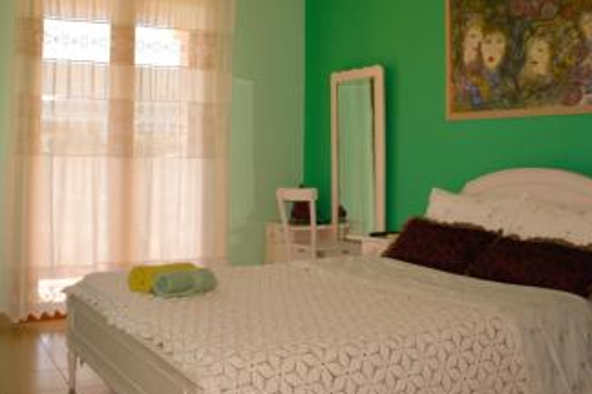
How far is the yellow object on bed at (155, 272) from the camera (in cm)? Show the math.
Endpoints: (128, 272), (200, 268)
Actual size: about 31.6 cm
Apparent size = sqrt((200 - 128)^2 + (272 - 268)^2) = 72 px
Focal length: about 680 px
Depth = focal length * actual size / apparent size = 680 * 31.6 / 72 = 298.4 cm
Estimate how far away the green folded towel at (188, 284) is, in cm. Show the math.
Endpoints: (152, 287), (216, 279)
Actual size: about 27.3 cm
Apparent size = sqrt((216 - 152)^2 + (287 - 279)^2) = 64 px
Depth = focal length * actual size / apparent size = 680 * 27.3 / 64 = 290.1 cm
